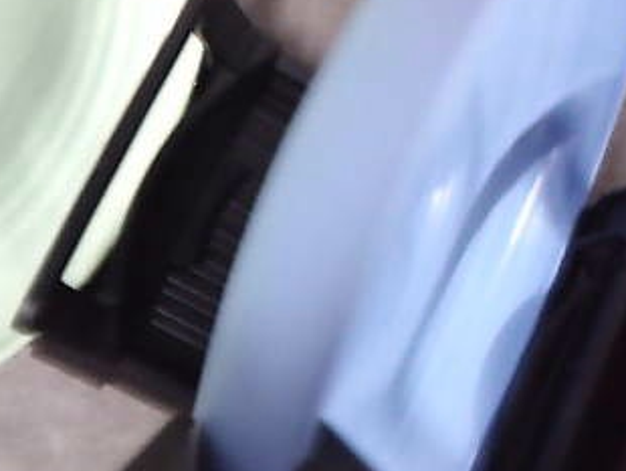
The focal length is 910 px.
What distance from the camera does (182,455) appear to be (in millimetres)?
106

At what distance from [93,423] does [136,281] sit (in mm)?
48

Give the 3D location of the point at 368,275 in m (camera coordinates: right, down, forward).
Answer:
(0.006, 0.004, 0.101)

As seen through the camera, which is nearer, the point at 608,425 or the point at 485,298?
the point at 485,298

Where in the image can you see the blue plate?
[447,146]

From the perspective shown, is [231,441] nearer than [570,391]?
Yes

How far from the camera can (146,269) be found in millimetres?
255

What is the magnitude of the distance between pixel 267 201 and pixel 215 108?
0.499 feet

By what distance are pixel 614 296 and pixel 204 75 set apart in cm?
12.6

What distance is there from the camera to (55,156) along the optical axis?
0.244 metres

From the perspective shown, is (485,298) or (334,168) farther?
(485,298)

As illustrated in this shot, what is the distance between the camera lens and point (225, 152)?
0.269 metres

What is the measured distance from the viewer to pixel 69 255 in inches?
7.84

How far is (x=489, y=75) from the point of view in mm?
182

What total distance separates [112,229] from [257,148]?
5.4 cm

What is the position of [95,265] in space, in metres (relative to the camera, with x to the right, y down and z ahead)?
(-0.060, 0.008, 0.249)

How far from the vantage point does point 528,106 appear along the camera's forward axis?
216 mm

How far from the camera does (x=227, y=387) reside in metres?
0.108
